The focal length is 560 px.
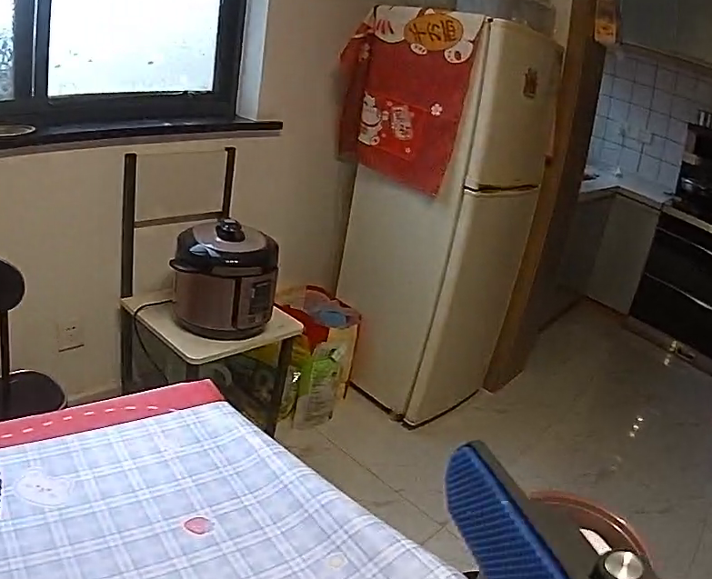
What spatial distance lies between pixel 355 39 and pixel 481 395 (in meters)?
1.437

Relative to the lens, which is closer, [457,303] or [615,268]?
[457,303]

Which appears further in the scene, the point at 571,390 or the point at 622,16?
the point at 622,16

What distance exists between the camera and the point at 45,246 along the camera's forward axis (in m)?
1.308

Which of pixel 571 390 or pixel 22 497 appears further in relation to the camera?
pixel 571 390

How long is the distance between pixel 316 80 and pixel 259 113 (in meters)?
0.248

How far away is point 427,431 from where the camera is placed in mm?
1960

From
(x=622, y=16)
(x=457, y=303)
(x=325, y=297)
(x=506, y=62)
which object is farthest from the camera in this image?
(x=622, y=16)

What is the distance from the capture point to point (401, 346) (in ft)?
6.257

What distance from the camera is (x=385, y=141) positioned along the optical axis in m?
1.774

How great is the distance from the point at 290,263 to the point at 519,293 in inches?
35.07

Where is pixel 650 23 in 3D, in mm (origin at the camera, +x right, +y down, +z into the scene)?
(1988, -1641, 2935)

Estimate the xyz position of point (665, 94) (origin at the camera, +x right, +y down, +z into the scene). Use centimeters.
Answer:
(215.0, -126.1, 318.7)

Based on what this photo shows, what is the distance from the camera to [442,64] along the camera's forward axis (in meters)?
1.574

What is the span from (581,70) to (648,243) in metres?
1.628

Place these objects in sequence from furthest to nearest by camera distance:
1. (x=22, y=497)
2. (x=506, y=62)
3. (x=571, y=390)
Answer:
(x=571, y=390), (x=506, y=62), (x=22, y=497)

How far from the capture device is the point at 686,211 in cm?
288.9

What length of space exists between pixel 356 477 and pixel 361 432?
0.231 m

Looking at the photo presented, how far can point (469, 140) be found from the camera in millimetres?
1580

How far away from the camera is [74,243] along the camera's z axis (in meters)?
1.374

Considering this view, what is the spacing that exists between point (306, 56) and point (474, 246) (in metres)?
0.810

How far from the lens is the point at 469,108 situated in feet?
5.094

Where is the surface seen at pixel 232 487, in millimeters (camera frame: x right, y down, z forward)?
(-131, 222, 586)
